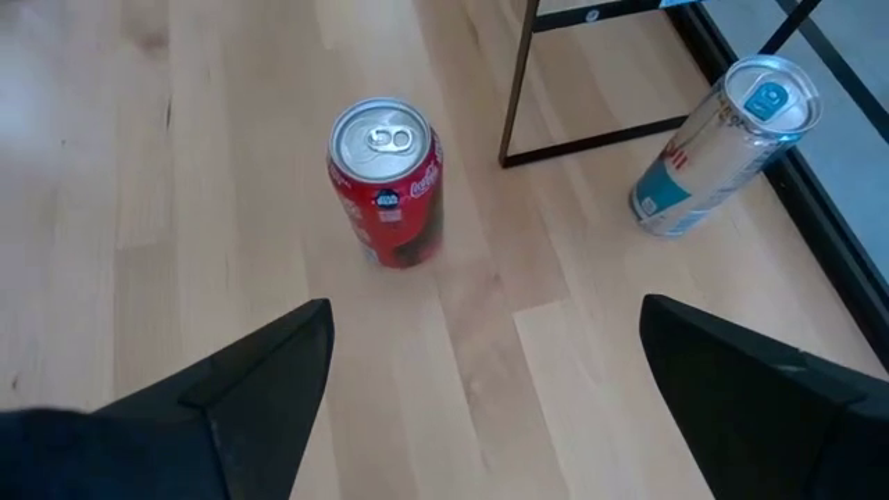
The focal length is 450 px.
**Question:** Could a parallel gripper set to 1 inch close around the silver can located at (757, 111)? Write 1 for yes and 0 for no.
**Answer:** 0

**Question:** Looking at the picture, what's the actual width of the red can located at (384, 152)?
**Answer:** Somewhere near 2.3 inches.

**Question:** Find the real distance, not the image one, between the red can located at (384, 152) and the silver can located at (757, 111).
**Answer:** My estimate is 7.7 inches.

